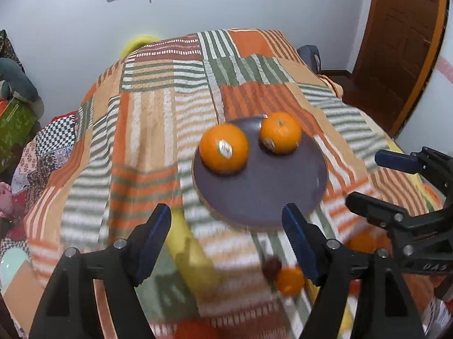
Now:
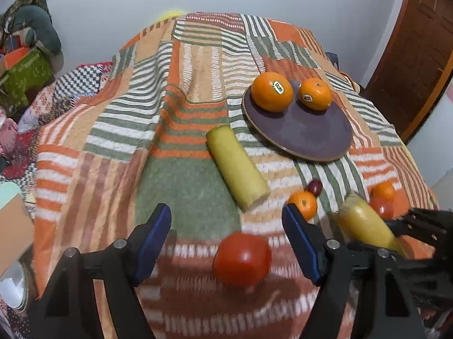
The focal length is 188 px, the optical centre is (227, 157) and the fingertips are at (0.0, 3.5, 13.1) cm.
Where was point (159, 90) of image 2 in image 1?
[109, 169]
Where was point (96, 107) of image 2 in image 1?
[63, 188]
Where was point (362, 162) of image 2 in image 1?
[340, 207]
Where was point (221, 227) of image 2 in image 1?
[179, 310]
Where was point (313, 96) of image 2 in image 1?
[275, 140]
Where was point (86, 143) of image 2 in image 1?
[60, 235]
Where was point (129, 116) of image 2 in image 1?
[89, 201]
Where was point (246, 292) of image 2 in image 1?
out of view
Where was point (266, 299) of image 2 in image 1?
out of view
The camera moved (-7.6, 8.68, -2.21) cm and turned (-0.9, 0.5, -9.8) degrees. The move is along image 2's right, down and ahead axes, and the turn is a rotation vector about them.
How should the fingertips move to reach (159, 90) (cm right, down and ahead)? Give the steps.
In image 1: (109, 169)
Lens distortion: too large to triangulate
Estimated depth ≈ 26.3 cm
Right of the camera ≈ -10.5 cm
Down from the camera ≈ -10.3 cm
From the fingertips = (right, down, depth) - fingertips = (-10.5, -10.3, 26.3) - (0.0, 3.5, 13.1) = (-10.5, -13.8, 13.2) cm
Between the fingers? no
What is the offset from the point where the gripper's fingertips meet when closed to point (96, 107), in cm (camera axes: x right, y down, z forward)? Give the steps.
In image 1: (63, 188)
Lens distortion: too large to triangulate
Estimated depth ≈ 24.0 cm
Right of the camera ≈ -20.9 cm
Down from the camera ≈ -8.1 cm
From the fingertips = (right, down, depth) - fingertips = (-20.9, -8.1, 24.0) - (0.0, 3.5, 13.1) = (-20.9, -11.6, 10.9) cm
Between the fingers? no
